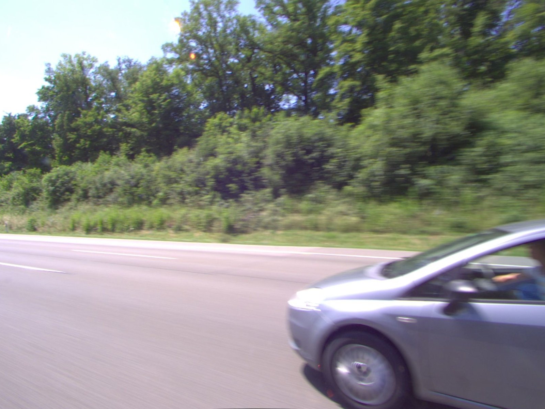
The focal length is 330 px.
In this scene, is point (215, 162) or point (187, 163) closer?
point (215, 162)

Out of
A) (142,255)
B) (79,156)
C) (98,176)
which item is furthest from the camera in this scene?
(79,156)

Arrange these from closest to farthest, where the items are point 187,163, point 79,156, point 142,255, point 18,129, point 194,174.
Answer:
point 142,255 < point 194,174 < point 187,163 < point 79,156 < point 18,129

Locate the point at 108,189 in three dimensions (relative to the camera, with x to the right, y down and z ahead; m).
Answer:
(-16.67, -1.49, 32.91)

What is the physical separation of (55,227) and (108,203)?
627 centimetres

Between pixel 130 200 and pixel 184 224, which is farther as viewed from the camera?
pixel 130 200

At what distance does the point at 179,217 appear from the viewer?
25.3 m

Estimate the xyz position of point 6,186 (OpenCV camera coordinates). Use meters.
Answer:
(-40.33, -2.68, 48.21)

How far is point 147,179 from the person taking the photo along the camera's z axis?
30005 millimetres

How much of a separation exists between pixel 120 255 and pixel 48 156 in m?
54.6

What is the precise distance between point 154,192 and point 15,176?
3419cm

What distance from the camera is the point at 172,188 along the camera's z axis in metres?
29.0

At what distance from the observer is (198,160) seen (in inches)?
1155

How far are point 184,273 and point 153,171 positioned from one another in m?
26.7

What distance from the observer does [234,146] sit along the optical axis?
2788 cm

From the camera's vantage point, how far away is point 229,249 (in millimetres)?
15318

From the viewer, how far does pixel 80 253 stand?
42.7ft

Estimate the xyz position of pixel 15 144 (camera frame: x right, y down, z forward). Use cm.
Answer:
(-4622, -1035, 5747)

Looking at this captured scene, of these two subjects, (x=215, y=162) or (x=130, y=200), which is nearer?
(x=215, y=162)

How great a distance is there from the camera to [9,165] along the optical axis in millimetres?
54231

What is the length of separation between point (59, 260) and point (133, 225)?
17097mm

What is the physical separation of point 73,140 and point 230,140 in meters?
33.9

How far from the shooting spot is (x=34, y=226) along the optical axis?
33.8 m
